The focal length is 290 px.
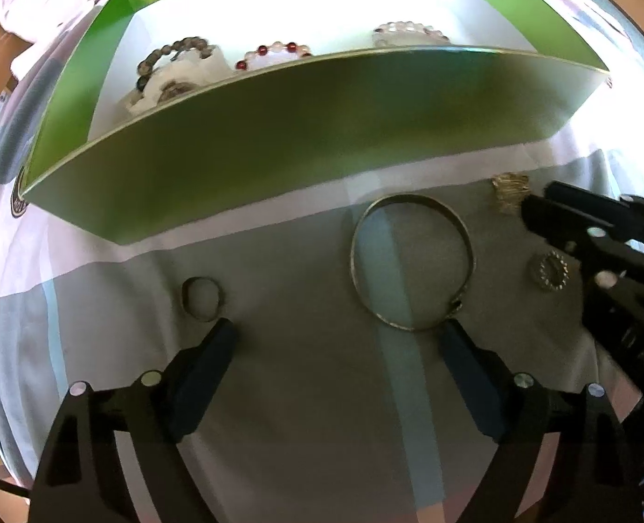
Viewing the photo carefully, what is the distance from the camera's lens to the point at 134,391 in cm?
6.6

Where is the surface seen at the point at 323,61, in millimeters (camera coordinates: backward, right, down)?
(-60, 0, -51)

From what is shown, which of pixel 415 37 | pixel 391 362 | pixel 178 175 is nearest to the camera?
pixel 178 175

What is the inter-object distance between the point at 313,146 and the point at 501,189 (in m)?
0.100

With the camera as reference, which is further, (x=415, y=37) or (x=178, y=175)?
(x=415, y=37)

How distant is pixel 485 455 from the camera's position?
0.317 feet

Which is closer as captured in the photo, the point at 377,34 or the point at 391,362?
the point at 391,362

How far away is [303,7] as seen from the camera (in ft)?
0.527

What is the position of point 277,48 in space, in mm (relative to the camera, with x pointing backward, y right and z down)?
(-149, -31, -138)

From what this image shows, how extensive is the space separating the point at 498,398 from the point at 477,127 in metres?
0.114

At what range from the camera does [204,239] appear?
0.407 ft

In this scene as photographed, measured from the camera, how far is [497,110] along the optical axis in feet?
0.320

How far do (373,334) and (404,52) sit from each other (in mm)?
101

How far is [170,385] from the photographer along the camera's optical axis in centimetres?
7.2

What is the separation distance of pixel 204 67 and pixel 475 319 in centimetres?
16.9

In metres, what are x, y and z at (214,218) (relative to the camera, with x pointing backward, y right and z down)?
(-0.126, -0.050, -0.020)

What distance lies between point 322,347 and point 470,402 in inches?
2.40

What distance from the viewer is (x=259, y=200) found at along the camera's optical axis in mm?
126

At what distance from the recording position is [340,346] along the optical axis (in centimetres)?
11.2

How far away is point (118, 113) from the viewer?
0.401 feet

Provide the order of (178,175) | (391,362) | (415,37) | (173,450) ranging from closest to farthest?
(173,450) → (178,175) → (391,362) → (415,37)

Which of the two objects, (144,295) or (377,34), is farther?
(377,34)

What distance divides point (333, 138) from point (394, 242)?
0.169ft
